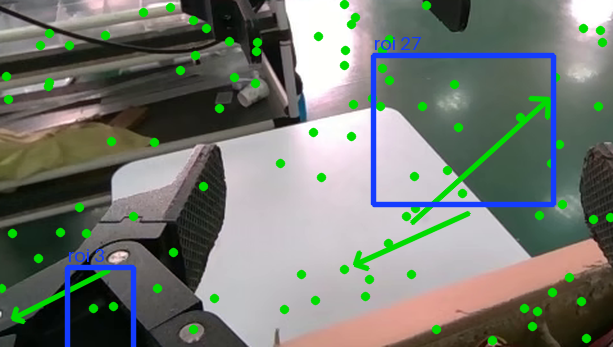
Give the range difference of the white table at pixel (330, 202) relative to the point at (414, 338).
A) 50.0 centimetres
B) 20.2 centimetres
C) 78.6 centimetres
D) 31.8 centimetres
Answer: A
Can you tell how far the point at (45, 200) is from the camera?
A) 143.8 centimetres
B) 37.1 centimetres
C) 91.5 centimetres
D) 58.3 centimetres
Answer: A
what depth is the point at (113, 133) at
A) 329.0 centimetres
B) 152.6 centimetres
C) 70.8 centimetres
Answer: B
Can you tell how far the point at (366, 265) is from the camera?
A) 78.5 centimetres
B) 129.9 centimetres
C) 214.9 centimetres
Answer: A
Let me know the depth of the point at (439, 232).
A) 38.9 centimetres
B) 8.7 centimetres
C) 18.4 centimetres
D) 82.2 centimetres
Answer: D
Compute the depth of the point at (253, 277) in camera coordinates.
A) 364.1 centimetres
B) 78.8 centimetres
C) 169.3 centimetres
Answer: B
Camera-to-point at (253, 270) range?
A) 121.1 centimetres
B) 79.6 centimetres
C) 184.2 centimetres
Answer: B
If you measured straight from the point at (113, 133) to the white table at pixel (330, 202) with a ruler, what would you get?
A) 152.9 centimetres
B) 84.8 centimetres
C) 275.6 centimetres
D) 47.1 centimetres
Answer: B
